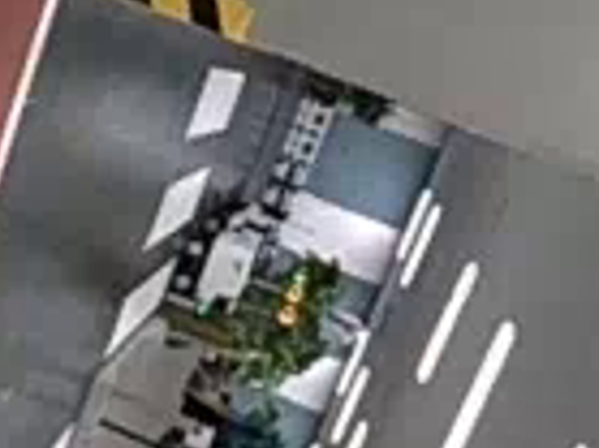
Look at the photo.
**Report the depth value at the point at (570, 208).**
roughly 6.63 m

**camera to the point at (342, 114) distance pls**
roughly 14.84 m

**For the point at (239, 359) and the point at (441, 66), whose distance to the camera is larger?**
the point at (239, 359)

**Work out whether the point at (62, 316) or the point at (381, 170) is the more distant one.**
the point at (381, 170)

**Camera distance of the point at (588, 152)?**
roughly 2.23 m

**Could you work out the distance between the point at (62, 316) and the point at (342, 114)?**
roughly 10.03 m

